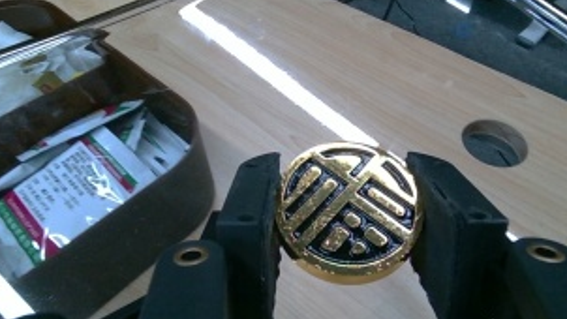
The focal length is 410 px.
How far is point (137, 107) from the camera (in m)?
0.277
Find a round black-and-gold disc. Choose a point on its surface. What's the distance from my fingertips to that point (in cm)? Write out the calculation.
Where the fingertips would meet: pixel (339, 179), depth ≈ 11.2 cm
Round black-and-gold disc: pixel (348, 214), depth ≈ 8.7 cm
Forward = object depth - fingertip depth = 8.7 - 11.2 = -2.5 cm
Right of the fingertips ≈ 0.0 cm
Down from the fingertips ≈ 0.6 cm
Distance = √(forward² + right² + down²) = √((-2.5)² + 0.0² + 0.6²) = 2.6 cm
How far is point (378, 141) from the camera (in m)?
0.315
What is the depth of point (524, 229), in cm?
26.5
